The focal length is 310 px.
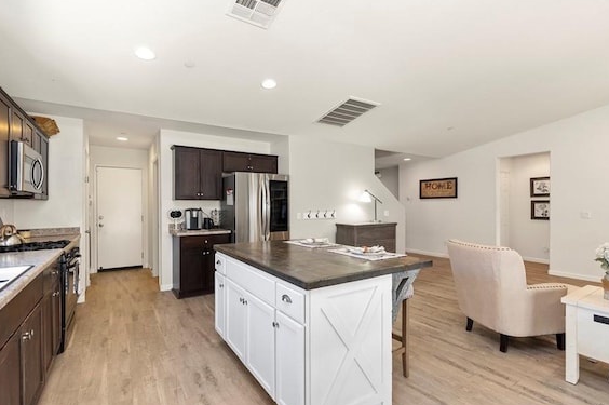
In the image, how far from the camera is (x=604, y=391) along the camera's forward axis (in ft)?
6.98

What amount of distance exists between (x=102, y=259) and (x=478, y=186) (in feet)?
25.3

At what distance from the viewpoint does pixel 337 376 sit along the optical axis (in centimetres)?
166

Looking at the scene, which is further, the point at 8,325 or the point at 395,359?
the point at 395,359

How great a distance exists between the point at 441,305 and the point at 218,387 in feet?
9.45

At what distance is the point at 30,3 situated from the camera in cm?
203

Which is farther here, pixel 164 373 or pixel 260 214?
pixel 260 214

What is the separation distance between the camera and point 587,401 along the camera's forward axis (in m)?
2.03

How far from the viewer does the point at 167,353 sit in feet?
8.79

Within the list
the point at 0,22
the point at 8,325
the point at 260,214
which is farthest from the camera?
the point at 260,214

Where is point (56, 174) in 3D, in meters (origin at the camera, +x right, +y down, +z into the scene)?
(-3.15, -0.36, 3.94)

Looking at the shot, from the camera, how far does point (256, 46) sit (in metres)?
2.68

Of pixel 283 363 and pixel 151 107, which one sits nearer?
pixel 283 363

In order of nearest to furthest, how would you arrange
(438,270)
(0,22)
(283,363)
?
(283,363)
(0,22)
(438,270)

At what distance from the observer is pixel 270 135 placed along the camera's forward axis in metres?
4.98

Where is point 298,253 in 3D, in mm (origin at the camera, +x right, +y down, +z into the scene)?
(-46, 391, 2404)

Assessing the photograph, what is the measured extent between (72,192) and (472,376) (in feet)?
15.7

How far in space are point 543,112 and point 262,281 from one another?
17.8 ft

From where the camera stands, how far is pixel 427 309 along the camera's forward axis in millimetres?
3757

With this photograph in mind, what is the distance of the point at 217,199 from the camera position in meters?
4.92

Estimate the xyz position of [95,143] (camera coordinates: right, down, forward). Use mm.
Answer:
(-3696, -1049, 5480)

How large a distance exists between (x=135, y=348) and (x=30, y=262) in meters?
1.26

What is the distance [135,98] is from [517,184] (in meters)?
7.56
